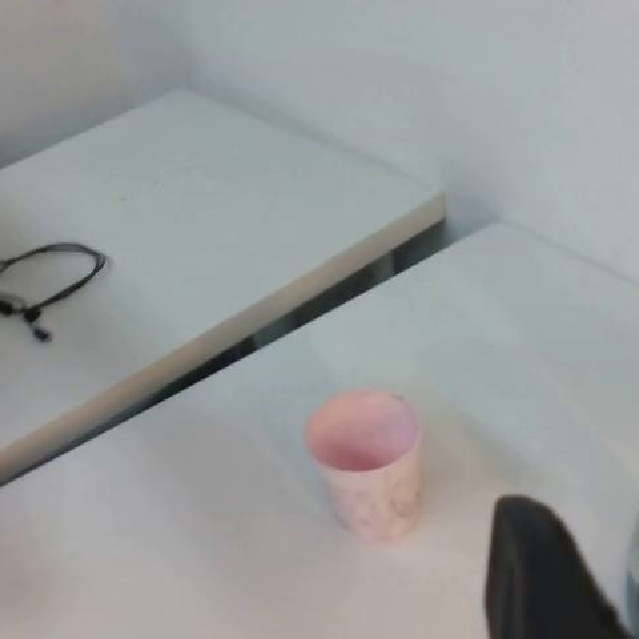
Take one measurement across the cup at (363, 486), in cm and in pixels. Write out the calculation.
True size ≈ 10.5 cm
Edges: (363, 390), (363, 539)
Apparent size = 539 − 390 = 149 px
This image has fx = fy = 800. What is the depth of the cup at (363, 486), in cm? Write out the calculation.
Distance = focal length × true size ÷ apparent size = 800 × 10.5 ÷ 149 = 56.4 cm
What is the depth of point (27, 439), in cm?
72.3
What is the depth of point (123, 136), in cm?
127.0
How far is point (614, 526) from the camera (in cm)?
53.6
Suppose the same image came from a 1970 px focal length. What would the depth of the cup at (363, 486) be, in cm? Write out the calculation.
Distance = focal length × true size ÷ apparent size = 1970 × 10.5 ÷ 149 = 138.8 cm
